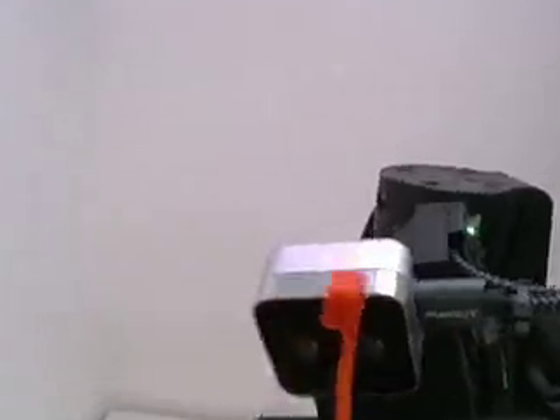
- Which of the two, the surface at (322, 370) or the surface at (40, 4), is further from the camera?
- As for the surface at (322, 370) and the surface at (40, 4), the farther away is the surface at (40, 4).
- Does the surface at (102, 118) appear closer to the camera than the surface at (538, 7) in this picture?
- no
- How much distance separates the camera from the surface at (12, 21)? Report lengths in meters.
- From the viewpoint of this photo, the surface at (12, 21) is 0.801 metres away.
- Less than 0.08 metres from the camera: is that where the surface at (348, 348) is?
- no
